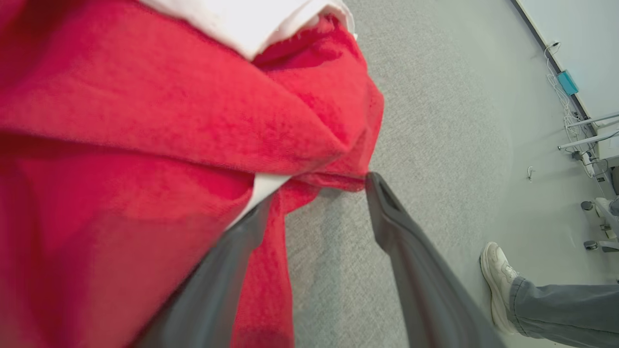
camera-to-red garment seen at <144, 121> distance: 0.06 m
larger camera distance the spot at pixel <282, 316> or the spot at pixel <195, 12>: The spot at pixel <282, 316>
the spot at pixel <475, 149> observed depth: 0.24 m
